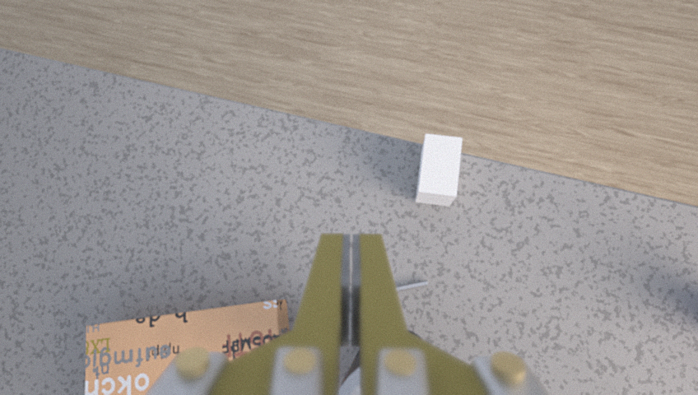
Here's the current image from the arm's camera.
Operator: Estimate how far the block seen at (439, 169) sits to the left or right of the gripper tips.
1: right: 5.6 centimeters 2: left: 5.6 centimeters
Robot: 1
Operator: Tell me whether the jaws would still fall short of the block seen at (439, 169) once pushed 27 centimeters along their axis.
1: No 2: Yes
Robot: 1
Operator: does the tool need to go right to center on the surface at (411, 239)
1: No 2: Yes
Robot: 2
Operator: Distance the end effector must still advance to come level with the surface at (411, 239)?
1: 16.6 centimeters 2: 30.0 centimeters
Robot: 1
